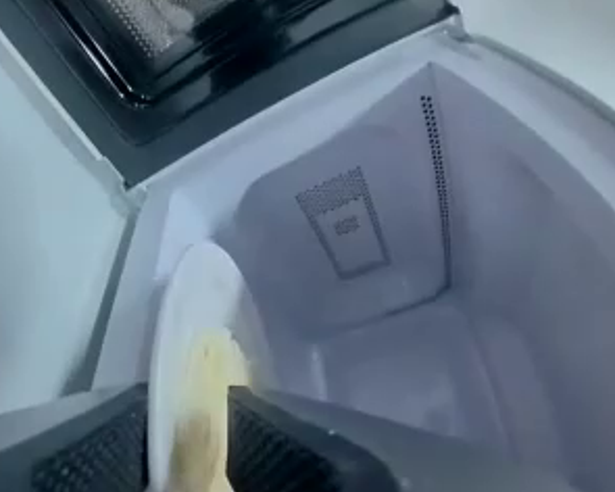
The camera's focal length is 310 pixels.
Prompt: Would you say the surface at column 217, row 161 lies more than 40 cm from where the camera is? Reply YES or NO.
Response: NO

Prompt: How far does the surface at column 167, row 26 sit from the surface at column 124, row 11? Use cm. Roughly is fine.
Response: 3

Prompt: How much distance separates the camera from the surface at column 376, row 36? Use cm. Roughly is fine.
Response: 17

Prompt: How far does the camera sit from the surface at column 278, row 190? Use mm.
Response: 225

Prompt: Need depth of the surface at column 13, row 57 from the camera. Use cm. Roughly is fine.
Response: 13

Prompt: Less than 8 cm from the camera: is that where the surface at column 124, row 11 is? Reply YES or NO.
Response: NO

